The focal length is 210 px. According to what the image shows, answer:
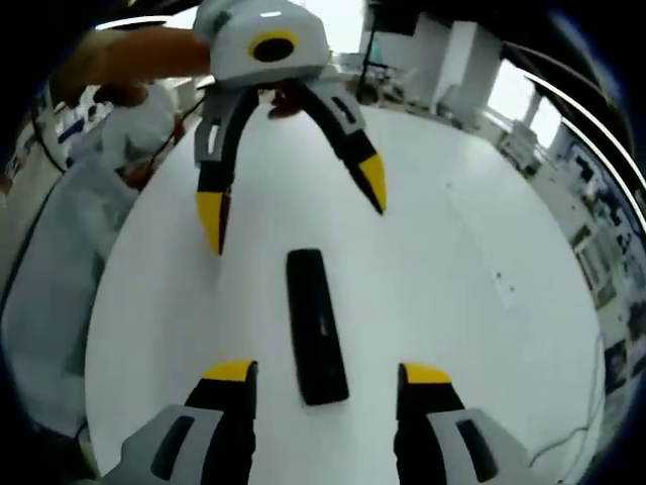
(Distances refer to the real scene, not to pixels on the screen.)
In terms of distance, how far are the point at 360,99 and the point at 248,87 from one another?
6.291 ft

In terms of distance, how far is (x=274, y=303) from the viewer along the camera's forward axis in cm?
20.4

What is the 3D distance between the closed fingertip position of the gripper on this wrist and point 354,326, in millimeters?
73

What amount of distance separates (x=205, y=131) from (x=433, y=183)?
1.249 ft

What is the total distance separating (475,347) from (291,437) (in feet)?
0.715

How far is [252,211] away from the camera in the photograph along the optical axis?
27.0cm

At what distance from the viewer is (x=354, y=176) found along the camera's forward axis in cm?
15.5

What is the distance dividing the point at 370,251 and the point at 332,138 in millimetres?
141

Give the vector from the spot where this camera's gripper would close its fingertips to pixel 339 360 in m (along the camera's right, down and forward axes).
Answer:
(0.002, 0.031, 0.038)

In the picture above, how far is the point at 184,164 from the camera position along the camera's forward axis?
1.099 feet

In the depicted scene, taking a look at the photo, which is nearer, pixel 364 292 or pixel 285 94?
pixel 285 94

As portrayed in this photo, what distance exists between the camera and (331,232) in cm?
26.0

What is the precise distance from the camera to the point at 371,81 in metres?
1.386

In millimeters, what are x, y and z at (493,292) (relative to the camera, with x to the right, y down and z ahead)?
(239, 49, 231)

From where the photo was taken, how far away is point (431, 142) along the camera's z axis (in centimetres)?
48.4

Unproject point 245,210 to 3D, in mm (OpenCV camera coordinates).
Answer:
(-106, -64, 271)

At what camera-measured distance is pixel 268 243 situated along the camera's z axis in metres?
0.243

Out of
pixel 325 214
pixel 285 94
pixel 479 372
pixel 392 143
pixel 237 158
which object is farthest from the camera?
pixel 392 143

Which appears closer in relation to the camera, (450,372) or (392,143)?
(450,372)

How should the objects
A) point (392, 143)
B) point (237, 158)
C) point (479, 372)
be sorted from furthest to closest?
1. point (392, 143)
2. point (237, 158)
3. point (479, 372)

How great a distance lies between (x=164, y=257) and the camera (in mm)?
218

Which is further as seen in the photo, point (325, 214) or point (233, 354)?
point (325, 214)

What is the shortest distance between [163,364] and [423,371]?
227 mm

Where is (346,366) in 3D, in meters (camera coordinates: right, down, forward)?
(0.020, 0.098, 0.176)

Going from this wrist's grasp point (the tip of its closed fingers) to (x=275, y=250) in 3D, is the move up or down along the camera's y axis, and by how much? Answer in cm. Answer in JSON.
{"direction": "up", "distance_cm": 6.4}

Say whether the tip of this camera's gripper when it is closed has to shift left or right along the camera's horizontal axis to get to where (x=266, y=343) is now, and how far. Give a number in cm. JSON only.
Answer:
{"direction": "left", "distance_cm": 6.4}

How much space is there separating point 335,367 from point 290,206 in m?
0.207
